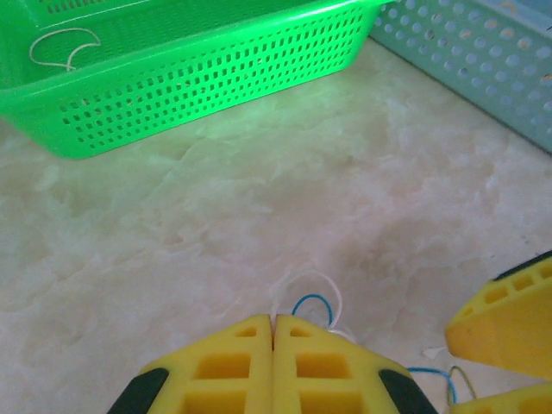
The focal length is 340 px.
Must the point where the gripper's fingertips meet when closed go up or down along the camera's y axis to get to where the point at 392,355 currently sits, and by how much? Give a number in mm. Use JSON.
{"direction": "down", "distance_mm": 56}

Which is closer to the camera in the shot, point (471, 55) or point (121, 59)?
point (121, 59)

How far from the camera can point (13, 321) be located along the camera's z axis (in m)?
0.216

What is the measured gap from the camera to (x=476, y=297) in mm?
158

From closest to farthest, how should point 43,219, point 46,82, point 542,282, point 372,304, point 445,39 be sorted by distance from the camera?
point 542,282 < point 46,82 < point 372,304 < point 43,219 < point 445,39

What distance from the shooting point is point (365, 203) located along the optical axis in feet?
0.865

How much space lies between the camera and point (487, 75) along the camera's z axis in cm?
29.1

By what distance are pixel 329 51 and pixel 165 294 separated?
0.240m

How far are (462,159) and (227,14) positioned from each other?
292 mm

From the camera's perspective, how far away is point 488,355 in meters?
0.148

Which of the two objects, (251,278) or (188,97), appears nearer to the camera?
(251,278)

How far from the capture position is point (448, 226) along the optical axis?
0.836 feet

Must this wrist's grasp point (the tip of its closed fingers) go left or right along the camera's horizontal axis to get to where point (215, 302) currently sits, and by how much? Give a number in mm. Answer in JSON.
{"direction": "left", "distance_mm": 37}

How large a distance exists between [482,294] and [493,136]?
0.206 meters

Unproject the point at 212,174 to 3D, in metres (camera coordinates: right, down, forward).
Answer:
(-0.047, -0.029, 0.276)

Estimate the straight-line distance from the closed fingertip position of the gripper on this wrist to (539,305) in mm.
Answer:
115

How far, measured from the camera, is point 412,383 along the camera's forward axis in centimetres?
6.1

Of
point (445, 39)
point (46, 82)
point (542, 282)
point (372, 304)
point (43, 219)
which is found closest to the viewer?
point (542, 282)

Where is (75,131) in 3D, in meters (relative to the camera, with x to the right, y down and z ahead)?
(-0.139, -0.056, 0.241)

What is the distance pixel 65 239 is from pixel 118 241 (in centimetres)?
3.9

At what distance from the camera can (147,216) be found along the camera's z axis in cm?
25.6

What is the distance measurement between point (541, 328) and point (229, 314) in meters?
0.162

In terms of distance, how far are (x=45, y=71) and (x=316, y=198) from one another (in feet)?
0.948

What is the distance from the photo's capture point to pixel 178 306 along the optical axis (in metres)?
0.223

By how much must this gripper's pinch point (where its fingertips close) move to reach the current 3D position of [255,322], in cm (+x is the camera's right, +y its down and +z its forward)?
(-0.5, -0.6, -0.7)

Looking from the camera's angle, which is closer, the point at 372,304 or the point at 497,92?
the point at 372,304

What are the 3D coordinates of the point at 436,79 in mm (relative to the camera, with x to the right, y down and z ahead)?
(165, -129, 334)
